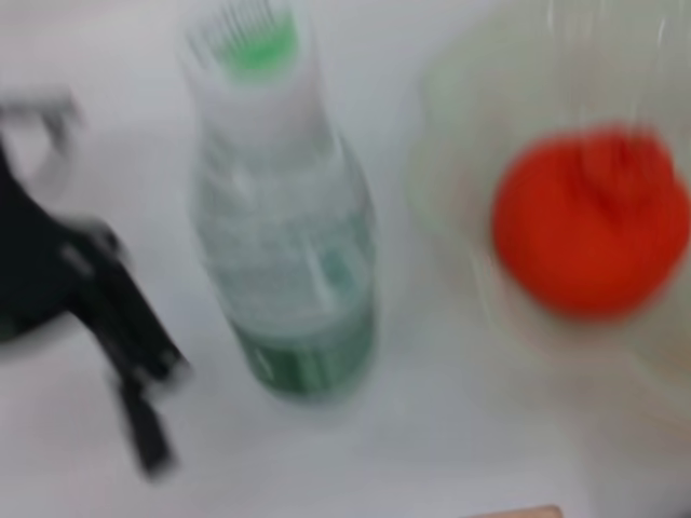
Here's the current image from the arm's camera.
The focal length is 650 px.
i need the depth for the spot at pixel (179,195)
approx. 14.5 in
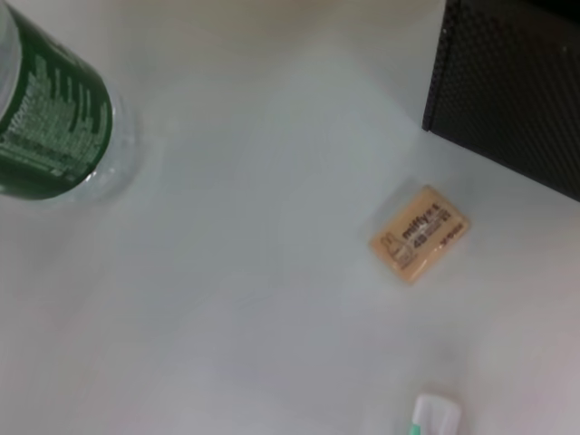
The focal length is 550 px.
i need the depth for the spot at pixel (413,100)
approx. 8.8 in
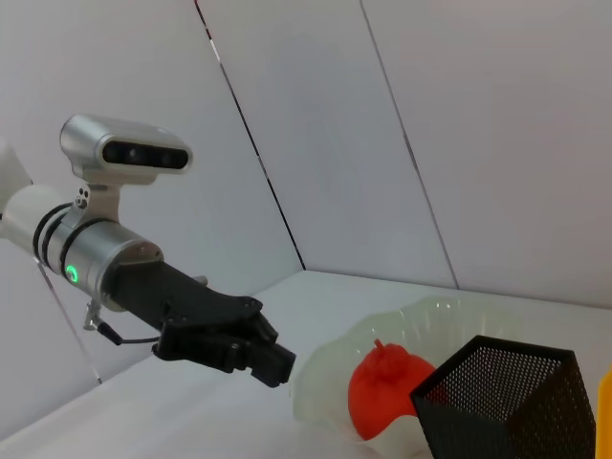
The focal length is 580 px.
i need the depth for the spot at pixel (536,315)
approx. 24.3 in
